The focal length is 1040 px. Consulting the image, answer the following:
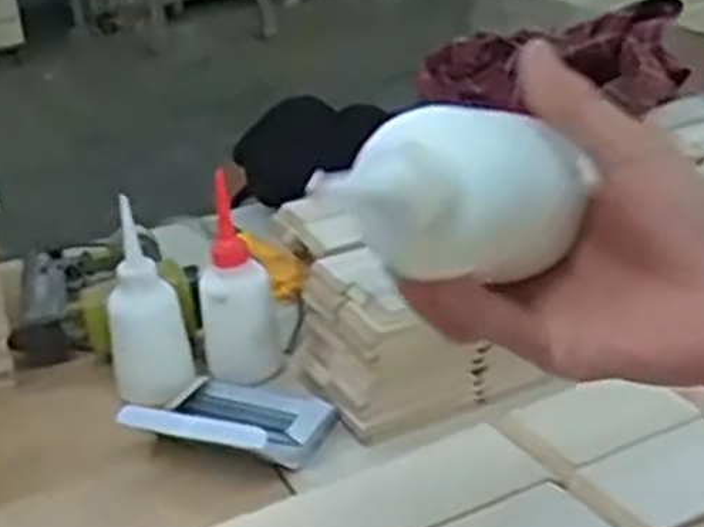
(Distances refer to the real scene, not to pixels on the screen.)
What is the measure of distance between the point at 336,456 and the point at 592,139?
0.42m

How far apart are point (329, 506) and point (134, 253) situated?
13.71 inches

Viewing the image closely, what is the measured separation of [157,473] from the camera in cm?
72.2

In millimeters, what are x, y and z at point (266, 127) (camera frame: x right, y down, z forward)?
(-89, -142, 1084)

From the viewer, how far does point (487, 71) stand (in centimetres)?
107.8

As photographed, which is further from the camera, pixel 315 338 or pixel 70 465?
pixel 315 338

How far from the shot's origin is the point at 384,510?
0.49m

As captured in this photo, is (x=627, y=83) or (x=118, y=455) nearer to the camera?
(x=118, y=455)

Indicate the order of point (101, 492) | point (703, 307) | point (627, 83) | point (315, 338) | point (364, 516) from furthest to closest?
point (627, 83) → point (315, 338) → point (101, 492) → point (364, 516) → point (703, 307)

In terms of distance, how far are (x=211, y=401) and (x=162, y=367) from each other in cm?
4.6

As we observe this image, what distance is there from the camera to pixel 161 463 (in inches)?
28.74

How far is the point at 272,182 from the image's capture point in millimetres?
1103

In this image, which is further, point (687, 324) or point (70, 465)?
point (70, 465)

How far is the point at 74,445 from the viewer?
2.491 ft

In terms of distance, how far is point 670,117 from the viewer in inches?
42.13

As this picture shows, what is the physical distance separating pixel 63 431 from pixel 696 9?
1410 millimetres

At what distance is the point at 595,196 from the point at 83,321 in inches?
22.75

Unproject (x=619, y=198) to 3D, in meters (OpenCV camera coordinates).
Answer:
(0.093, -0.023, 0.373)

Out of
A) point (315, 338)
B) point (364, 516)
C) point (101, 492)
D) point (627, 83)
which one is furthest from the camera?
point (627, 83)

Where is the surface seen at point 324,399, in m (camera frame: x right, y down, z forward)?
(-0.021, 0.103, 0.786)

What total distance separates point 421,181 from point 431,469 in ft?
0.83

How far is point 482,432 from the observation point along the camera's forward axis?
1.811 ft

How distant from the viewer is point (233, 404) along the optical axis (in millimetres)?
792
